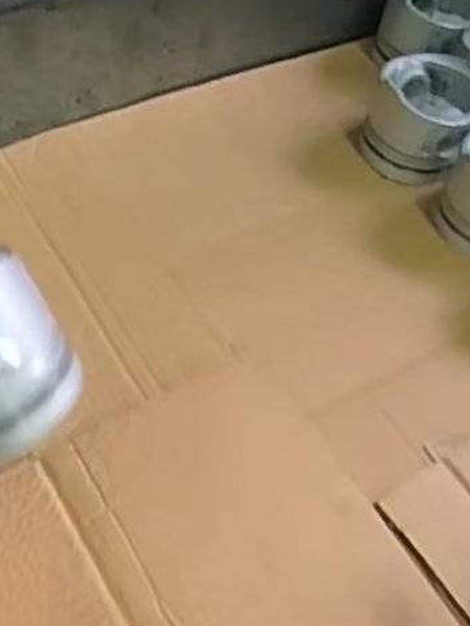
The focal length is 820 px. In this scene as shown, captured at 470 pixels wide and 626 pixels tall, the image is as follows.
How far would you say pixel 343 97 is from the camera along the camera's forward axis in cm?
87.8

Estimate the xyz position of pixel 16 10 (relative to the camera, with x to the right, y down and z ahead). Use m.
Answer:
(-0.189, -0.262, 0.701)

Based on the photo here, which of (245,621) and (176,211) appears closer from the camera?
(245,621)

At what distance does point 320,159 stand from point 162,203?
0.175 m

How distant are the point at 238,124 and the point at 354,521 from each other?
0.426 metres

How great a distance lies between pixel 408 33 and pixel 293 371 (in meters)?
0.440

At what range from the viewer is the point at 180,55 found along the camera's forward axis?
0.839 m

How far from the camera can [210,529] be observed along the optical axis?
1.963 feet

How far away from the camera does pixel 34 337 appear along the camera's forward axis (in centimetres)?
45.0

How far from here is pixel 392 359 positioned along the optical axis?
2.274ft

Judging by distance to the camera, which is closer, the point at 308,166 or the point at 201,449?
the point at 201,449

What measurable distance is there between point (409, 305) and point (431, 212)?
13.6cm

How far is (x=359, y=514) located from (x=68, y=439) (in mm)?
226

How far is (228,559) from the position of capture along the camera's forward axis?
23.22 inches

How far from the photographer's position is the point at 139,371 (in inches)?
25.74

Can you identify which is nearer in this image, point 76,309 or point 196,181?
point 76,309

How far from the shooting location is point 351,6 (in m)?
0.923

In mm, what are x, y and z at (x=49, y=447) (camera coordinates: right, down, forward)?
(-140, 101, 613)

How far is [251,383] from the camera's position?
26.27 inches

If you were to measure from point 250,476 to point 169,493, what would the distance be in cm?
6.6

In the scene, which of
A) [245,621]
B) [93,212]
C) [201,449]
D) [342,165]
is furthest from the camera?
[342,165]

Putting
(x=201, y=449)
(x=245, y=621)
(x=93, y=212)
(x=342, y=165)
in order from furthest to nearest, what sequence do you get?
(x=342, y=165)
(x=93, y=212)
(x=201, y=449)
(x=245, y=621)

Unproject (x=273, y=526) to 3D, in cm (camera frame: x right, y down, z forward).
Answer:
(2.8, 15.9, 61.0)
